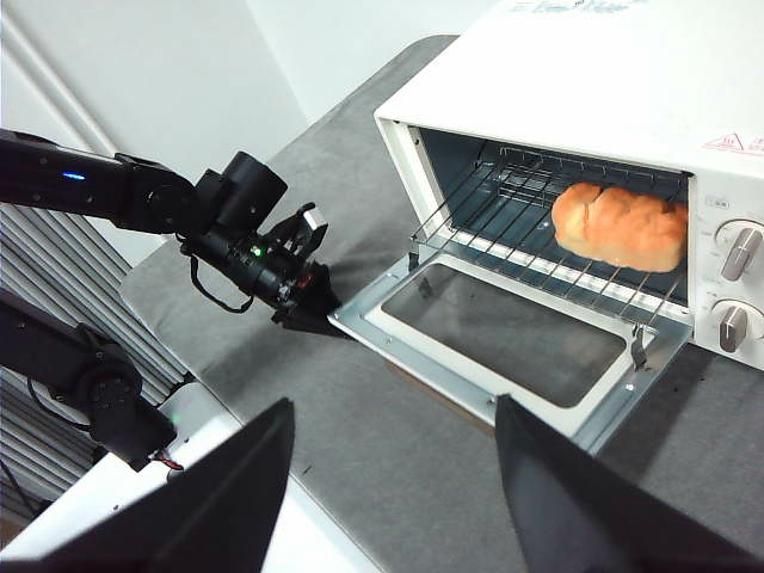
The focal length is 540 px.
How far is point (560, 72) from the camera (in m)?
0.44
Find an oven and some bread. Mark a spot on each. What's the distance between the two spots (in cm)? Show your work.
Oven: pixel (555, 96), depth ≈ 42.0 cm
Bread: pixel (614, 226), depth ≈ 41.4 cm
Offset across the image ≈ 11.1 cm
Depth offset = 42.0 − 41.4 = 0.6 cm
Total distance = √(offset across the image² + depth offset²) = √(11.1² + 0.6²) = 11.1 cm
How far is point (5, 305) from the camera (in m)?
0.45
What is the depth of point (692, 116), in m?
0.35
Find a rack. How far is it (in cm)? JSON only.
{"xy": [492, 220], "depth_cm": 61.7}
